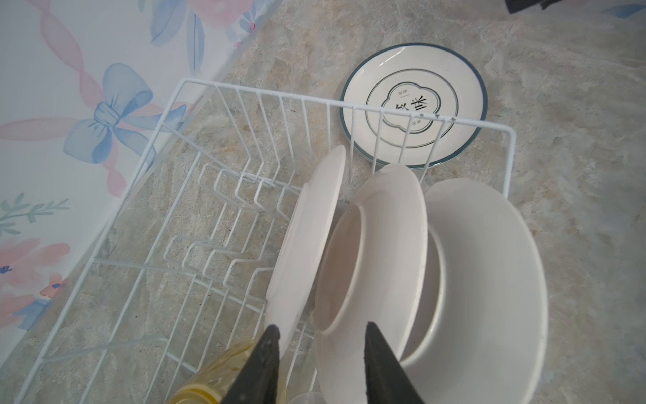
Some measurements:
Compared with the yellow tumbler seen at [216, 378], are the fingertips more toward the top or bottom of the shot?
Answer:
The fingertips are closer to the top edge than the yellow tumbler seen at [216, 378].
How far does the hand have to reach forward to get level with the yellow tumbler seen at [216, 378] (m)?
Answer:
Looks like 0.041 m.
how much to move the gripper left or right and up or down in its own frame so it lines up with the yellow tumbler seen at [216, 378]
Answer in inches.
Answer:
You'd move 3.0 in to the left and 4.0 in down.
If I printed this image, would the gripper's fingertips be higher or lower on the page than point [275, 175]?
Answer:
The gripper's fingertips are lower in the image.
